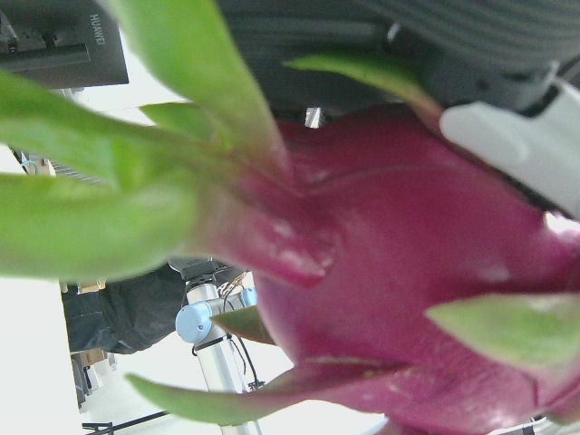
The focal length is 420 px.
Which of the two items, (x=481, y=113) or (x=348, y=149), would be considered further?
(x=348, y=149)

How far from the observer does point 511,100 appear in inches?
2.97

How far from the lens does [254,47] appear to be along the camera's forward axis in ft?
0.285

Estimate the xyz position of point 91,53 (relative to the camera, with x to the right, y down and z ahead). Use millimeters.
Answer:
(-520, -420, 1085)

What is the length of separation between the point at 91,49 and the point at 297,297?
3.888 feet

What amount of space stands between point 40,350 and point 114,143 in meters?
1.105

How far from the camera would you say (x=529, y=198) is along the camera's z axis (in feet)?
0.306

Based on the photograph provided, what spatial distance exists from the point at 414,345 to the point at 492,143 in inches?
1.82

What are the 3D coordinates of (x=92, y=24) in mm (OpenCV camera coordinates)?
(-474, -456, 997)

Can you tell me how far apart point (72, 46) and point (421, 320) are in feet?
3.662

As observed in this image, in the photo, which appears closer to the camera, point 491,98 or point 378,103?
point 491,98

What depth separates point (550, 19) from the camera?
0.215 ft

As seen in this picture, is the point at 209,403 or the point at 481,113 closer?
the point at 481,113

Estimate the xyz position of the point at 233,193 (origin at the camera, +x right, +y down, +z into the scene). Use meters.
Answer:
(-0.012, -0.005, 0.086)

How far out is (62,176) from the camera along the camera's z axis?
0.287ft

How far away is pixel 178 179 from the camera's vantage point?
82mm

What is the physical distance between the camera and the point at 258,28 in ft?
0.269

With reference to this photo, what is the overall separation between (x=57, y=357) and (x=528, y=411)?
1.253 metres

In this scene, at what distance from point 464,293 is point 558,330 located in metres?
0.021

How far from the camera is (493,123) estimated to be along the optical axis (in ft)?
0.258

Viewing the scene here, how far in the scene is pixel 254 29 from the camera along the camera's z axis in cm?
8.2
